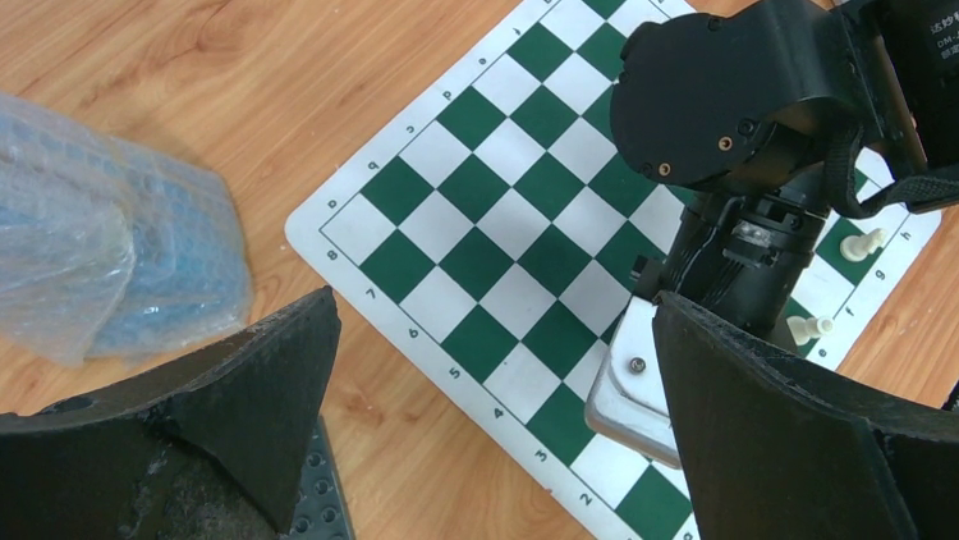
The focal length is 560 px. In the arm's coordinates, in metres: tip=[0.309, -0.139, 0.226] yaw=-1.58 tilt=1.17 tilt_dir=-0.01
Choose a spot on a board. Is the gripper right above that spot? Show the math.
Board: pixel (481, 223)
Going straight down, the gripper lands at: (493, 358)
Error right in the image ≈ -0.010 m
Error up in the image ≈ 0.090 m
Image right, in the arm's axes = (cos(yaw), sin(yaw)) = (cos(-1.58), sin(-1.58)) = (-0.009, -1.000)
Image up, in the arm's axes = (-sin(yaw), cos(yaw)) = (1.000, -0.009)
Move = error right × image right + error up × image up = -0.010 × (-0.009, -1.000) + 0.090 × (1.000, -0.009) = (0.090, 0.009) m
Goal = tip + move = (0.309, -0.139) + (0.090, 0.009) = (0.399, -0.130) m
Length of the move = √(0.090² + 0.009²) = 0.090 m
Lined up (within 0.02 m)? 0.090 ≥ 0.02, so no
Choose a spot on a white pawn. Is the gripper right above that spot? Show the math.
White pawn: pixel (858, 245)
Going straight down, the gripper lands at: (493, 358)
Error right in the image ≈ 0.250 m
Error up in the image ≈ 0.078 m
Image right, in the arm's axes = (cos(yaw), sin(yaw)) = (cos(-1.58), sin(-1.58)) = (-0.009, -1.000)
Image up, in the arm's axes = (-sin(yaw), cos(yaw)) = (1.000, -0.009)
Move = error right × image right + error up × image up = 0.250 × (-0.009, -1.000) + 0.078 × (1.000, -0.009) = (0.076, -0.251) m
Goal = tip + move = (0.309, -0.139) + (0.076, -0.251) = (0.385, -0.390) m
Length of the move = √(0.076² + (-0.251)²) = 0.262 m
Lined up (within 0.02 m)? 0.262 ≥ 0.02, so no
